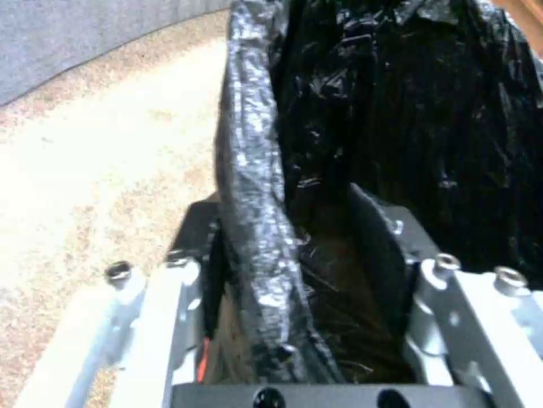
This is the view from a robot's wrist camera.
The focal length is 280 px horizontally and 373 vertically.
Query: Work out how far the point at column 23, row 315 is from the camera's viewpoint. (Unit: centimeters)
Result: 28.9 centimeters
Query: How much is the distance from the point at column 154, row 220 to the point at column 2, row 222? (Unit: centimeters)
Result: 16.3 centimeters
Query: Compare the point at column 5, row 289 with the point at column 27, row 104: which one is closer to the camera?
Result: the point at column 5, row 289
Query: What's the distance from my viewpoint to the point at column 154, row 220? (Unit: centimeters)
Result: 37.4 centimeters
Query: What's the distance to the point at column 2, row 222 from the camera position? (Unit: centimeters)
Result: 31.4 centimeters
